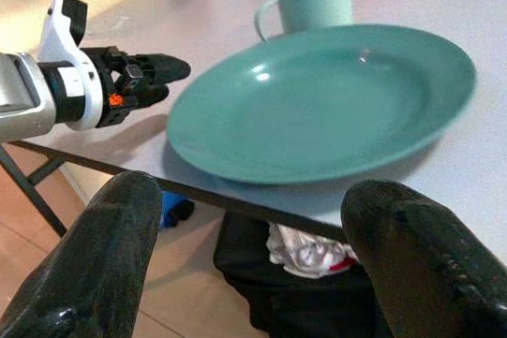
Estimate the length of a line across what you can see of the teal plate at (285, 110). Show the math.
Real size: about 21.8 cm
Edges: (168, 131), (474, 78)
Size in pixels = sqrt((474 - 168)^2 + (131 - 78)^2) = 311 px
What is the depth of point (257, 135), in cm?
30.3
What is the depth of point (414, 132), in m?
0.231
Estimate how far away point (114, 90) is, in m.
0.301
